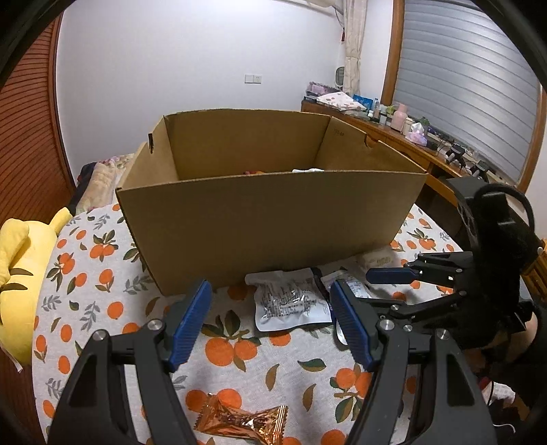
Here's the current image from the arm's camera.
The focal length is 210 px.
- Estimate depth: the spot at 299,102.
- 1.98 m.
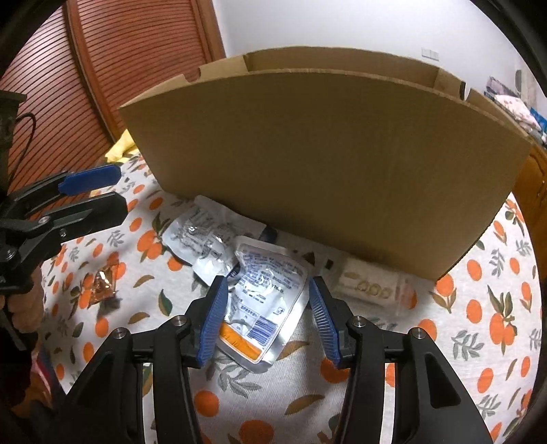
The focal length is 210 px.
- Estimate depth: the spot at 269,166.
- 0.12 m.
